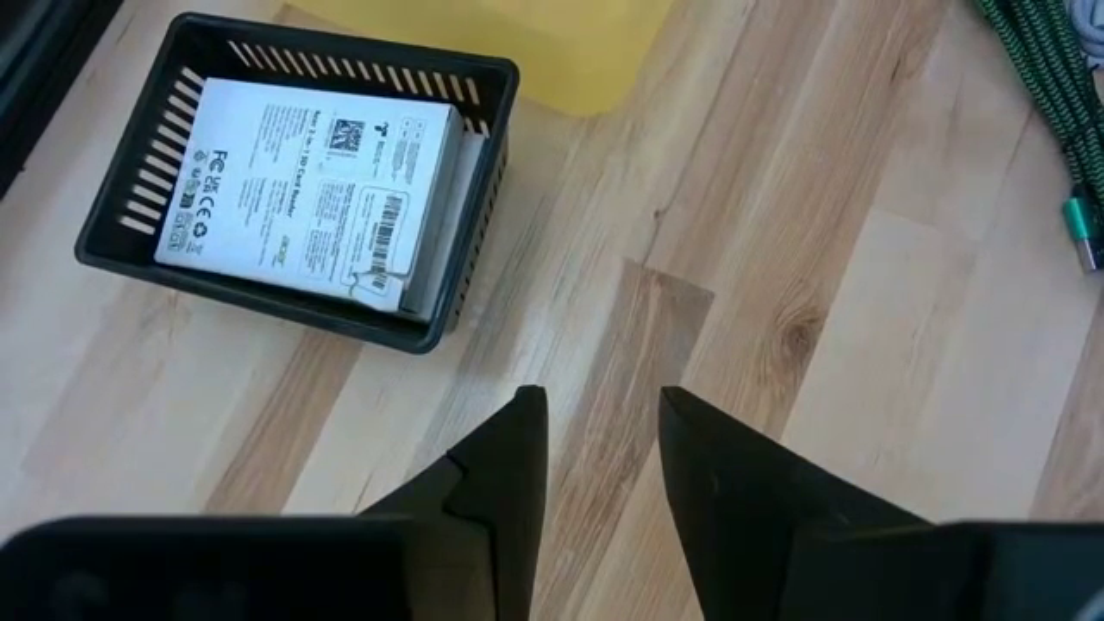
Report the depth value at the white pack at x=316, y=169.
22.5 cm
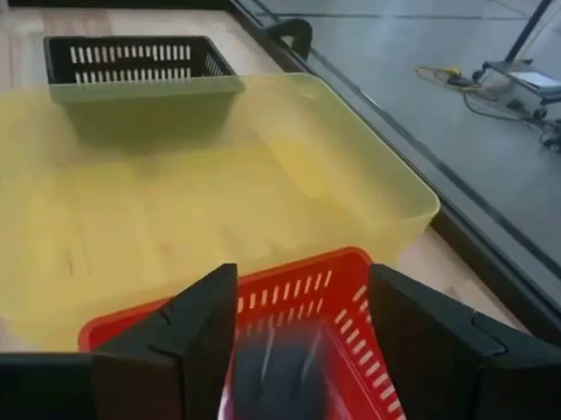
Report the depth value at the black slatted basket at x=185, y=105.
31.3 cm
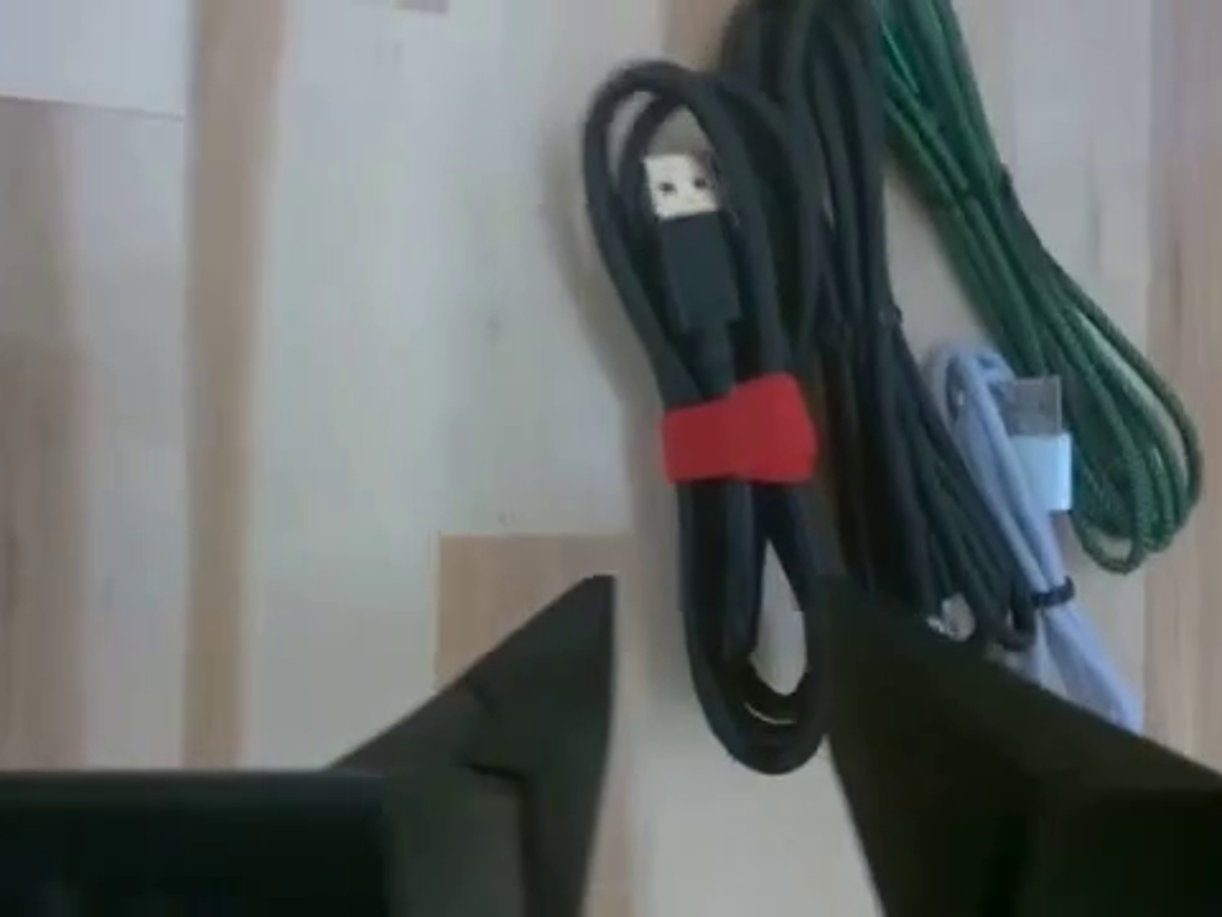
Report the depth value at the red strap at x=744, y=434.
14.9 cm
